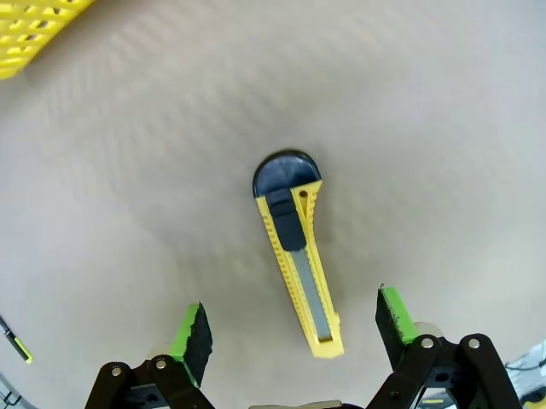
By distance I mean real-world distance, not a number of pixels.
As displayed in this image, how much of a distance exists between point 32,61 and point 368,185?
243mm

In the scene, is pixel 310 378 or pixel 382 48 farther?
pixel 310 378

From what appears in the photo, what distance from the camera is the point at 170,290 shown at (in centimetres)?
20.2

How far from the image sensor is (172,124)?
6.47 inches

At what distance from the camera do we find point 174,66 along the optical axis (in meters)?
0.153

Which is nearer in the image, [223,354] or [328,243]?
[328,243]

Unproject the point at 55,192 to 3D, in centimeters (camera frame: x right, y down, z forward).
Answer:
(-15.7, -1.0, 18.6)

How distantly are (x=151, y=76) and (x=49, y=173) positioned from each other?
10.8 cm

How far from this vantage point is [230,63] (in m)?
0.151

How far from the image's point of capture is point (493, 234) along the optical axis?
169 millimetres

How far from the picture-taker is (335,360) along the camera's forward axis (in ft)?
0.693

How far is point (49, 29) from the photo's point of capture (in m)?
0.126

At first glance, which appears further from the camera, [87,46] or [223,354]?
[223,354]

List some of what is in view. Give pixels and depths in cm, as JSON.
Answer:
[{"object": "utility knife", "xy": [294, 256], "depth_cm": 17.5}, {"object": "basket", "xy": [34, 29], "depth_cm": 11.5}]

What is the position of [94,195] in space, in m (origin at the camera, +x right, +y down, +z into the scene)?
(-0.119, -0.008, 0.183)

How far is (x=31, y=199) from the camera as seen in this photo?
0.624 ft

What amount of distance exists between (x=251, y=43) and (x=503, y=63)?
5.97 inches

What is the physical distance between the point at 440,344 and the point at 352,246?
0.096m
